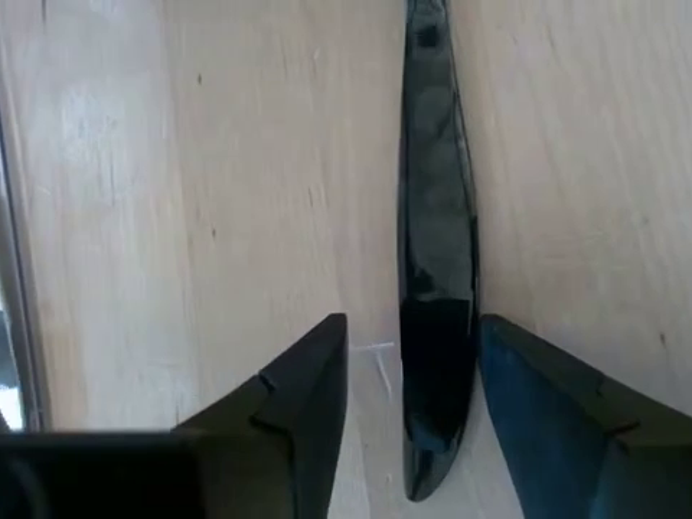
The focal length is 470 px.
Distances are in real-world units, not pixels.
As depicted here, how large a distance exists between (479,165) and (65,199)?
122 mm

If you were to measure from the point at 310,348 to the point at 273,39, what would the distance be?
74 mm

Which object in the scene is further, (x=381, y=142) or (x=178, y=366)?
(x=178, y=366)

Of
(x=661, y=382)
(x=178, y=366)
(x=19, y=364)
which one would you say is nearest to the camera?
(x=661, y=382)

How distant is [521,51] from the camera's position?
0.287ft

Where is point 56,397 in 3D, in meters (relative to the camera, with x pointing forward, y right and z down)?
(0.149, -0.088, 0.042)

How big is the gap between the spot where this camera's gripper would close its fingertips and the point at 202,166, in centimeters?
6.9

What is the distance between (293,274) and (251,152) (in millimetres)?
31

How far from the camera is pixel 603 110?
8.3 cm

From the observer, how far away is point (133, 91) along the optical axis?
13.2 cm

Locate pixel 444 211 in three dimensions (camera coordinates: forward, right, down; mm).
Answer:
(92, 20, -10)

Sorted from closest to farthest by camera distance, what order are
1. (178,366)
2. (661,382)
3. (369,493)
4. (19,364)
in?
(661,382), (369,493), (178,366), (19,364)

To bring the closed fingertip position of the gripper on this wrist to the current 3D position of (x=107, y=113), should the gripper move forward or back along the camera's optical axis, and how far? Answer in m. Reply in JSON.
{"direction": "forward", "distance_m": 0.029}

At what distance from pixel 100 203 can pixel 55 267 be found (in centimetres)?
2.7

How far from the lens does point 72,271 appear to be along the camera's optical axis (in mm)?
144

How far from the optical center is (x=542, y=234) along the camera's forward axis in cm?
8.8

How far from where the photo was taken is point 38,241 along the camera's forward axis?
15.0cm

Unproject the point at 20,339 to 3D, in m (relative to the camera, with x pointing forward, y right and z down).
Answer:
(0.152, -0.101, 0.025)

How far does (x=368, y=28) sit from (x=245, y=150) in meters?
0.040

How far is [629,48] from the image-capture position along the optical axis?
8.2 centimetres

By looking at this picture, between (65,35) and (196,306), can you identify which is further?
(65,35)

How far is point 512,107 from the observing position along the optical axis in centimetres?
8.9

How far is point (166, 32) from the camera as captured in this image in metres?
0.128

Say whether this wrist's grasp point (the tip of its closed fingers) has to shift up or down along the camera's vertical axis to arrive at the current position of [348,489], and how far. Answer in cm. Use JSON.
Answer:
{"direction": "down", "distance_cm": 3.4}

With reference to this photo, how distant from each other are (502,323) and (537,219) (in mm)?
23

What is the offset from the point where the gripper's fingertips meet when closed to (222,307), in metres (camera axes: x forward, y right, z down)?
(0.010, -0.048, -0.006)
